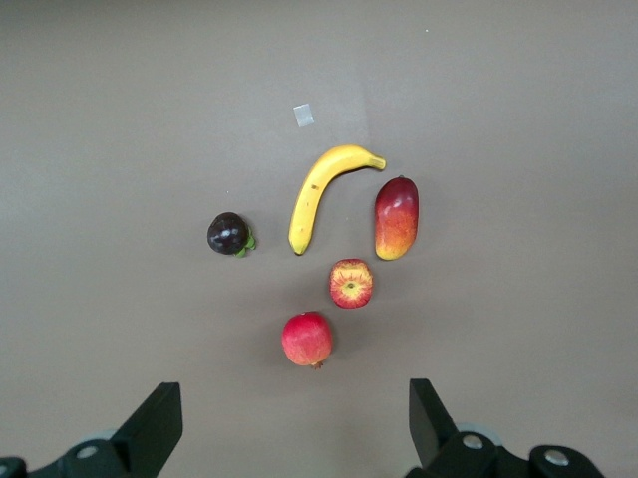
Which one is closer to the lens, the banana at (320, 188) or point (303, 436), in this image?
It looks like the banana at (320, 188) is nearer.

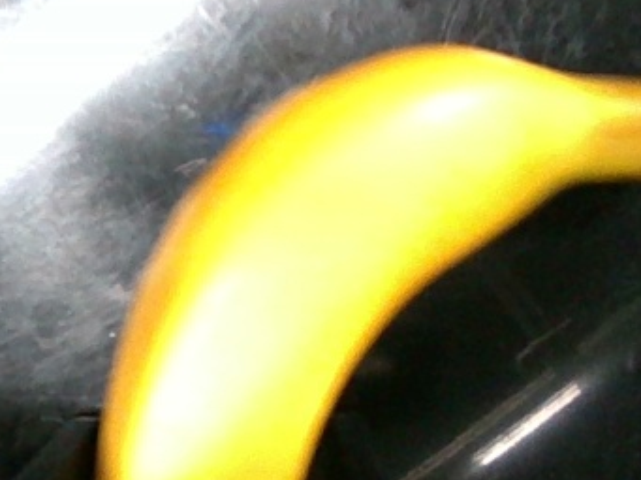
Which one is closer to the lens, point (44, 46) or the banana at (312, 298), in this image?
It looks like the banana at (312, 298) is nearer.

